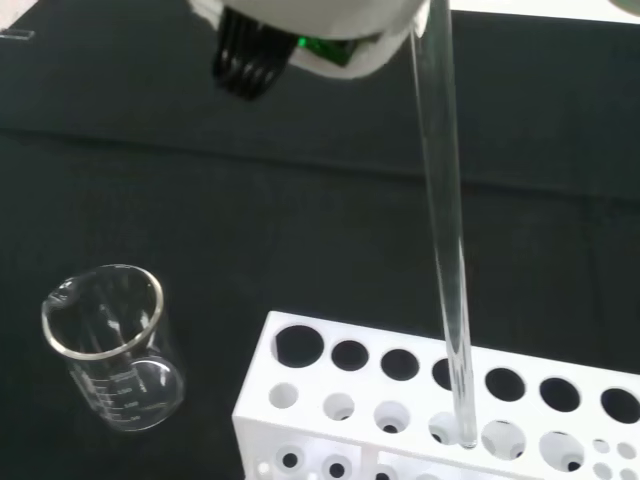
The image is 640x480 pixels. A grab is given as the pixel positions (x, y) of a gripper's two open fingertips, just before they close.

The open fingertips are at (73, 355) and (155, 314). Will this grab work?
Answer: No

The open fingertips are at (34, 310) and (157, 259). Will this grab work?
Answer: No

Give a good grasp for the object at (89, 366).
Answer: [[41, 367], [183, 303]]

